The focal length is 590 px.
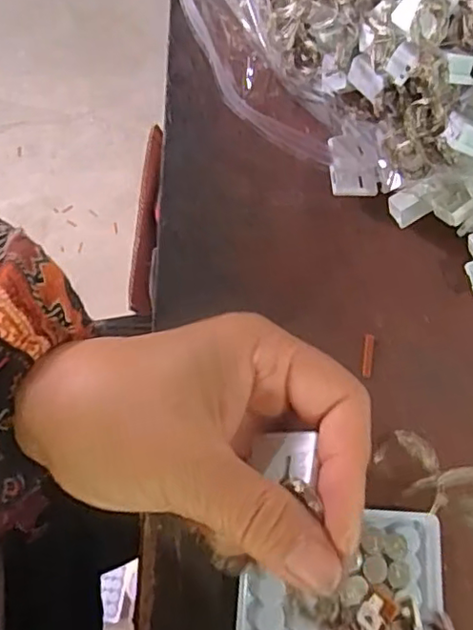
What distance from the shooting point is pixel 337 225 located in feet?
1.107

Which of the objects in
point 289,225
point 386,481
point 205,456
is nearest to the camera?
point 205,456

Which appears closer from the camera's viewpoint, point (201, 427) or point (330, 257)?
point (201, 427)

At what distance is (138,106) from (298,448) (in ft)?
3.594

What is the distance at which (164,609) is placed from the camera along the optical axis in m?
0.304

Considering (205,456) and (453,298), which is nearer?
(205,456)

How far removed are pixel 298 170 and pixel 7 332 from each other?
0.193 meters

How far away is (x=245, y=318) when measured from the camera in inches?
8.40

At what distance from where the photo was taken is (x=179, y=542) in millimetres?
306

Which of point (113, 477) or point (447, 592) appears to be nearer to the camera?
point (113, 477)

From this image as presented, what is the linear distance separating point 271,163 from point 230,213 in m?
0.040

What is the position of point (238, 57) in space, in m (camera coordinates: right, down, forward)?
(0.001, -0.148, 0.322)

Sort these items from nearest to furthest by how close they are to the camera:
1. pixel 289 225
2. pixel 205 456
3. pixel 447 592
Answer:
pixel 205 456 → pixel 447 592 → pixel 289 225

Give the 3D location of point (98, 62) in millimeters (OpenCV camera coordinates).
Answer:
(-286, -526, 1189)

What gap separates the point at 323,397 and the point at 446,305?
0.524 feet

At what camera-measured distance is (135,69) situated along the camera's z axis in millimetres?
1188

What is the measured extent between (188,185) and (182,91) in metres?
0.063

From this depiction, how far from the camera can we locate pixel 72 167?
1130 millimetres

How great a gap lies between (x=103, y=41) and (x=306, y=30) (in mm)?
1067

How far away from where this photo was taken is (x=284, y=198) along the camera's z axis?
13.52 inches

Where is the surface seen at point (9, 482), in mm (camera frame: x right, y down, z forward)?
(-82, 59, 237)

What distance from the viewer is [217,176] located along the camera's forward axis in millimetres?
346

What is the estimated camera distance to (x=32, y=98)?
3.738ft
